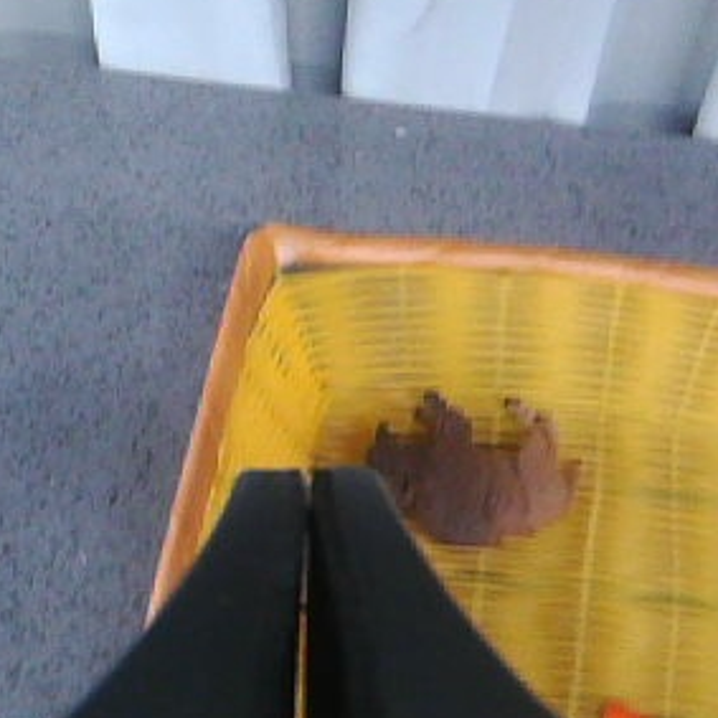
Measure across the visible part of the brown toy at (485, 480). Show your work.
True span ≈ 6.4 cm
Endpoints: (428, 395), (521, 534)
Span in pixels = √((521 − 428)² + (534 − 395)²) = 167 px
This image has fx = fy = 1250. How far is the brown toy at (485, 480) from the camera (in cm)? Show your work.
Depth = focal length × true span ÷ span in pixels = 1250 × 6.4 ÷ 167 = 47.9 cm
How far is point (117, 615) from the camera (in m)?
0.47
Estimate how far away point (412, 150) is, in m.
0.62
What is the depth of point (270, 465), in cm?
47.7
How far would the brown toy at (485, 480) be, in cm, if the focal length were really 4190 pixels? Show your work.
Depth = focal length × true span ÷ span in pixels = 4190 × 6.4 ÷ 167 = 160.6 cm
